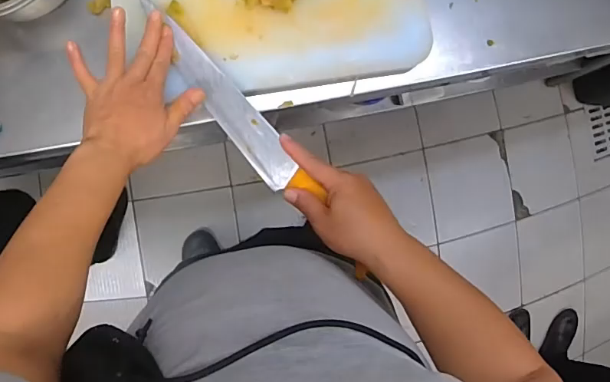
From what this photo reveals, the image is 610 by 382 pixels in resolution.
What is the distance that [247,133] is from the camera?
1.735ft

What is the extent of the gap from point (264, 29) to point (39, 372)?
433 mm

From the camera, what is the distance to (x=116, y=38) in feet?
1.514

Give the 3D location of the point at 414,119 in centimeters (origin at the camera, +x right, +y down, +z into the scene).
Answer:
(35.8, -21.6, 149.7)

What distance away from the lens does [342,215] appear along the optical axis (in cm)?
46.2

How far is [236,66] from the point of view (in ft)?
1.746

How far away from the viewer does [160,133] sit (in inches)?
18.74

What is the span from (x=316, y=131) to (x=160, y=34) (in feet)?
3.188

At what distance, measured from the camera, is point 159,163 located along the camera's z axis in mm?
1387

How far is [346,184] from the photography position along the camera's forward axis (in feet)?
1.593

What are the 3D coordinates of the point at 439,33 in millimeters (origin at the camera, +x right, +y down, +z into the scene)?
(189, -200, 596)

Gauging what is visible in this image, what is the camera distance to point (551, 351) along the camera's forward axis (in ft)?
5.055

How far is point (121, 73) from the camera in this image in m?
0.474

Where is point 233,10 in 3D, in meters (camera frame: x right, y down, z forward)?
(-0.080, -0.212, 0.526)

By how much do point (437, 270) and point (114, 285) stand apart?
47.70 inches

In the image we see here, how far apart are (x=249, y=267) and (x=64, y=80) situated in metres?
0.355
